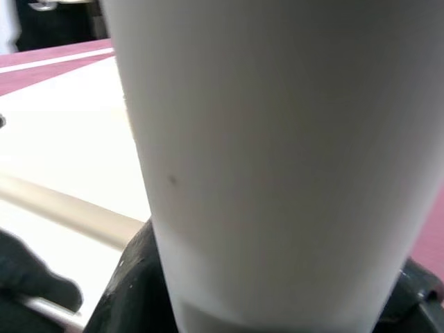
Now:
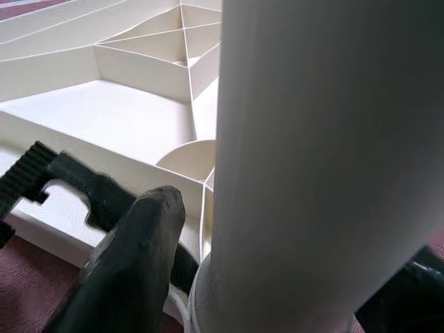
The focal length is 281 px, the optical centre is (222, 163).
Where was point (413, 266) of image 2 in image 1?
on the gripper
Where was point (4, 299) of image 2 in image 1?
out of view
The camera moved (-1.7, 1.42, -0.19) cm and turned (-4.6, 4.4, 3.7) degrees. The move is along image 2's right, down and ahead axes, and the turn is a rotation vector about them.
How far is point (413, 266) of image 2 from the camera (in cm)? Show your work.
Match in image 1: it moves with the camera, so can't triangulate
Depth by eye ≈ 6.1 cm
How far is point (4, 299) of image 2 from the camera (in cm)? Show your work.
Match in image 1: out of view, so can't triangulate
Depth by eye ≈ 13.6 cm
